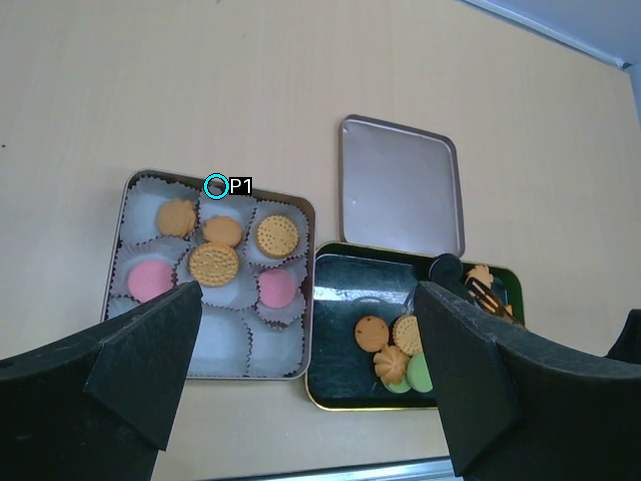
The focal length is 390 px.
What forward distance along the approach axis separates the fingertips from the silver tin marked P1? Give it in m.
Approximately 0.212 meters.
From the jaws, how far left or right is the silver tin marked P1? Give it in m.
Left 0.100 meters.
